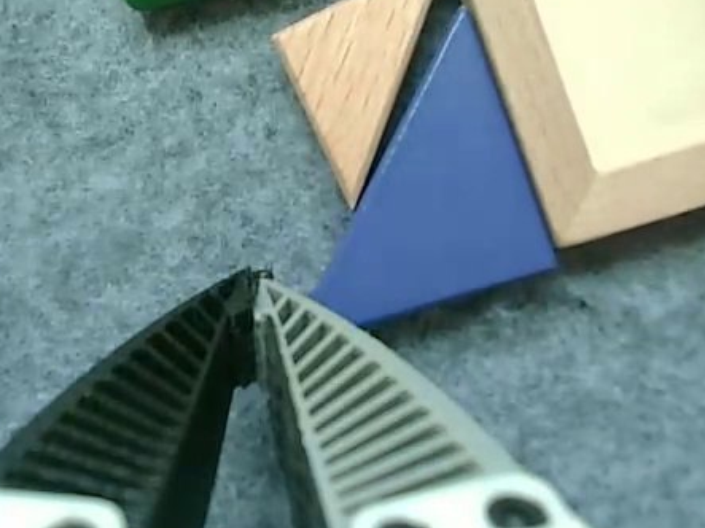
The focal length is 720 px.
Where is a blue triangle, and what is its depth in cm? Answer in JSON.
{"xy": [447, 225], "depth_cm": 12.0}
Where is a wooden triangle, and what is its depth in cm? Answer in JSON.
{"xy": [346, 54], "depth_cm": 12.5}
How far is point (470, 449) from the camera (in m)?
0.085
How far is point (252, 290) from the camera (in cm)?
12.2
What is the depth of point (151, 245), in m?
0.136
